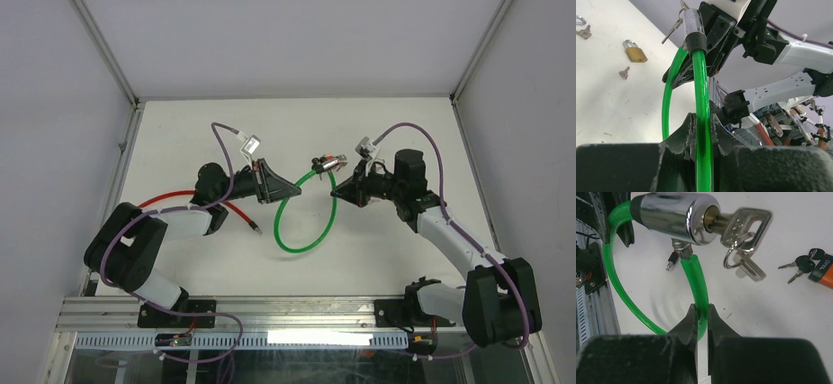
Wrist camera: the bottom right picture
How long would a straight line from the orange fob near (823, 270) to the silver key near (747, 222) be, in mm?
233mm
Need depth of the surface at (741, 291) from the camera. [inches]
Roughly 12in from the viewpoint.
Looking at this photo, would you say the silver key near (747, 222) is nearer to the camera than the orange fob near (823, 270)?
Yes.
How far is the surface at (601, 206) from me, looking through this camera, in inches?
Roughly 5in from the viewpoint.
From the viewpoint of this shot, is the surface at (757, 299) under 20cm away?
No.
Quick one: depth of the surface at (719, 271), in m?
0.33m from the camera.
